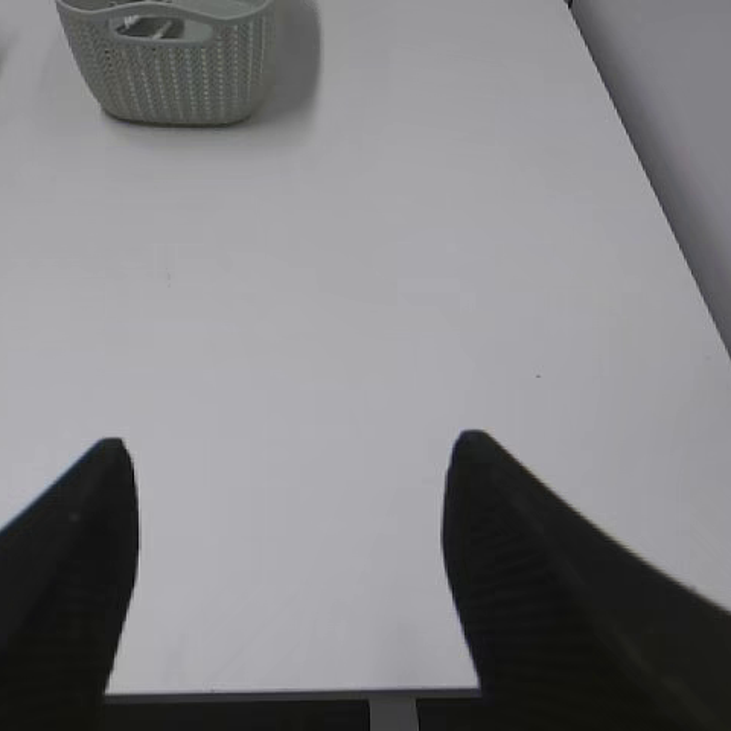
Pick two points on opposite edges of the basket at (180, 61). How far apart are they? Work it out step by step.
Real size ≈ 12.7 cm
Opposite edges: (76, 62), (271, 62)
Size in pixels = 271 - 76 = 195 px
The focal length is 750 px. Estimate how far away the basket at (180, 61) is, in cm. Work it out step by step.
Distance = focal length · real size / size in pixels = 750 · 12.7 / 195 = 48.8 cm
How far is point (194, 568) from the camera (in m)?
0.34
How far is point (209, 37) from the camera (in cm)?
46.6
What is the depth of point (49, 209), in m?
0.47
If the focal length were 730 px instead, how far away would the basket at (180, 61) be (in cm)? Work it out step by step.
Distance = focal length · real size / size in pixels = 730 · 12.7 / 195 = 47.5 cm
